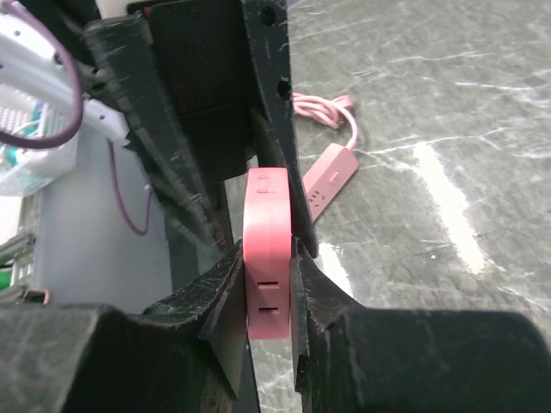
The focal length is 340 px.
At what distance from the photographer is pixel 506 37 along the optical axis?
42.8cm

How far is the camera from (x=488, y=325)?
3.6 cm

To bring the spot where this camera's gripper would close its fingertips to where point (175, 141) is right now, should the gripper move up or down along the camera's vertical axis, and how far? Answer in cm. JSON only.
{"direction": "up", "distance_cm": 4.6}

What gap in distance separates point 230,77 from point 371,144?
1.080 ft

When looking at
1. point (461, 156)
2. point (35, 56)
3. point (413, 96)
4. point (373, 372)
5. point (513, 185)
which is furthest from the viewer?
point (413, 96)

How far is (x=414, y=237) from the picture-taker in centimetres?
39.9

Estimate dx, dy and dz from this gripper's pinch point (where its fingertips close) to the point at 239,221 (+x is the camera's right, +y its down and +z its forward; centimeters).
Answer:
(-5.9, 0.7, 37.3)

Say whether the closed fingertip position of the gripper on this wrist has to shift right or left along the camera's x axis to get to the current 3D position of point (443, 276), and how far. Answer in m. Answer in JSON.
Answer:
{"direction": "right", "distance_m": 0.185}

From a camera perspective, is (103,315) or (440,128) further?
(440,128)

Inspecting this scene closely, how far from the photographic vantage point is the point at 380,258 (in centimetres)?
41.0

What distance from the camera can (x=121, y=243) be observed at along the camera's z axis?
0.624m

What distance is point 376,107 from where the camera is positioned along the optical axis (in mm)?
479

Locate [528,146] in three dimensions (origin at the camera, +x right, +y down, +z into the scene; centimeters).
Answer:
(27.7, -6.5, 37.6)

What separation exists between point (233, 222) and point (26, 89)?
0.306m

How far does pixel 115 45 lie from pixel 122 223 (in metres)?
0.569

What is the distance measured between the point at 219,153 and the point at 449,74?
386 millimetres

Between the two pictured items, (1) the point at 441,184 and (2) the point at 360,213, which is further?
(2) the point at 360,213

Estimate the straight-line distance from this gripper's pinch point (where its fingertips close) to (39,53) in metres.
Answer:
0.288

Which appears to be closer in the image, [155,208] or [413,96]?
[413,96]

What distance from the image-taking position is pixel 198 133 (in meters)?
0.184

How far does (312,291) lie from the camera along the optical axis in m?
0.088

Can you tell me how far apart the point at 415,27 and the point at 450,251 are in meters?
0.333

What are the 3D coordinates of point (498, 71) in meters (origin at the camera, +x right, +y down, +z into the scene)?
(0.270, -0.166, 0.418)

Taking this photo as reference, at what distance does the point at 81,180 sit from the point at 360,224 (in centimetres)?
63.7

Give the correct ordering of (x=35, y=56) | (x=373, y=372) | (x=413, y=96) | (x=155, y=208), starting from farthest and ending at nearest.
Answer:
(x=155, y=208), (x=413, y=96), (x=35, y=56), (x=373, y=372)

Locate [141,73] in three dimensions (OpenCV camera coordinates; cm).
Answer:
(-5.8, -5.4, 13.9)

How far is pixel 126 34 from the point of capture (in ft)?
0.435
